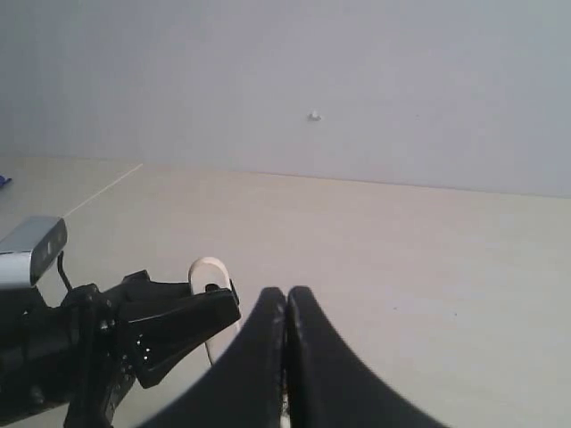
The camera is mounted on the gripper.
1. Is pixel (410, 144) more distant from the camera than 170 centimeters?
no
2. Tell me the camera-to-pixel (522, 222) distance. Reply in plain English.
58.5 centimeters or so.
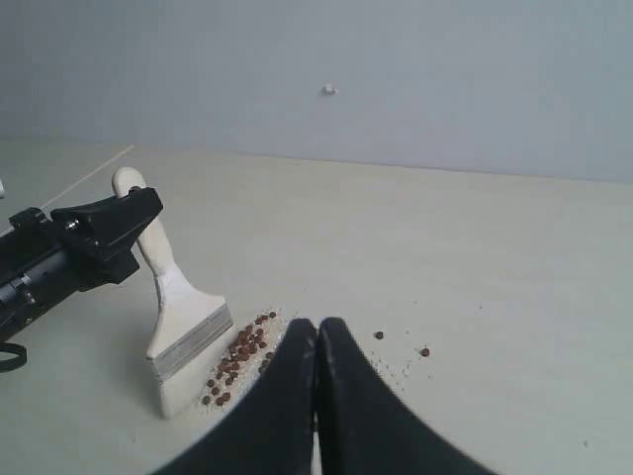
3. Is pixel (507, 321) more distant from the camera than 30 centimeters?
yes
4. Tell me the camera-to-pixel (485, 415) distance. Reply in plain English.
40.9 centimeters or so.
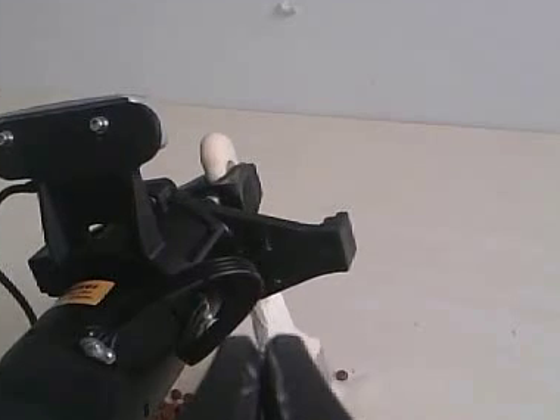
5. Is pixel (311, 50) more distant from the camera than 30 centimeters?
yes
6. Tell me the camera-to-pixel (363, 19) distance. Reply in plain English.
69.3 centimeters or so.
